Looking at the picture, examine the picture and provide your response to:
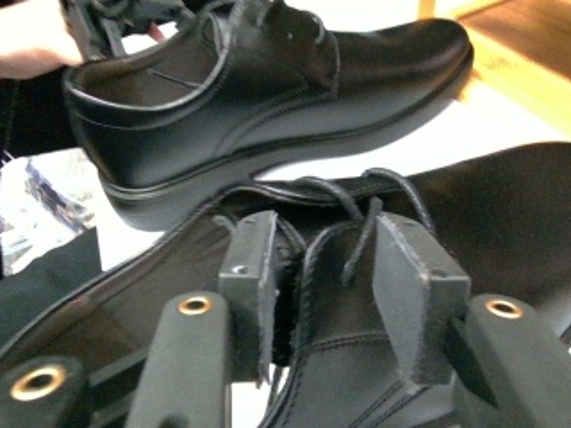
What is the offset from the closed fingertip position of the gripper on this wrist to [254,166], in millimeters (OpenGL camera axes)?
(-30, 38, -143)

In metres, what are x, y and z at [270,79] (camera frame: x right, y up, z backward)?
(-0.008, 0.074, -0.214)

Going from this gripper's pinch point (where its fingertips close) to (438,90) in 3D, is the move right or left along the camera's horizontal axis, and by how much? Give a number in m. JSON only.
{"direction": "right", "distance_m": 0.099}

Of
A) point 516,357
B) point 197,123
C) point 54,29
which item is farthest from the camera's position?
point 54,29

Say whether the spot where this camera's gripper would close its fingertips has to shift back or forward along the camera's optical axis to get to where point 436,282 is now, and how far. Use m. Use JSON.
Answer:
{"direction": "back", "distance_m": 0.042}

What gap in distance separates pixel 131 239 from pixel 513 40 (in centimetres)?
35.2

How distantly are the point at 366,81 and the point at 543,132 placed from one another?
0.128 metres

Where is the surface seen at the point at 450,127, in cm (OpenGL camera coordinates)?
(11.9, 6.3, -27.9)

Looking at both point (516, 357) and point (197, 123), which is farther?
point (197, 123)

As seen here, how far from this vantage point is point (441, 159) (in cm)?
26.1

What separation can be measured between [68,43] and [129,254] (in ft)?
0.686

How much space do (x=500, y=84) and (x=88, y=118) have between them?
29.1 cm

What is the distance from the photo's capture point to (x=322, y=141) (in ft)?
0.840

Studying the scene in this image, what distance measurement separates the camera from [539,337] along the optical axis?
6.1cm

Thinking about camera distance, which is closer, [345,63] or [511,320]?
[511,320]

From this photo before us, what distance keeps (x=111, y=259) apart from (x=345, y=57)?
19.4 cm

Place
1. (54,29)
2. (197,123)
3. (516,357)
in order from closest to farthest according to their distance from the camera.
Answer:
(516,357) → (197,123) → (54,29)

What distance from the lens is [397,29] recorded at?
26.8 centimetres

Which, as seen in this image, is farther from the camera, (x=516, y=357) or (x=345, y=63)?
(x=345, y=63)

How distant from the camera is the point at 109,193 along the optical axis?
0.777 ft

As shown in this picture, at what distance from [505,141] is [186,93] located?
0.210 m

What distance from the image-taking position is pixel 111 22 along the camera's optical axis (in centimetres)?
33.1

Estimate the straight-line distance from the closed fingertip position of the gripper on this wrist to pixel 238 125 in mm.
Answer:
131

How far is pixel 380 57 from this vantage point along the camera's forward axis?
248 millimetres

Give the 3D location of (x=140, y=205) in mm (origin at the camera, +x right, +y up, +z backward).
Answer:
(-89, 5, -238)

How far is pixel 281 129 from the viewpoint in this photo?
0.236 metres

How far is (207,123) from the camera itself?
216mm
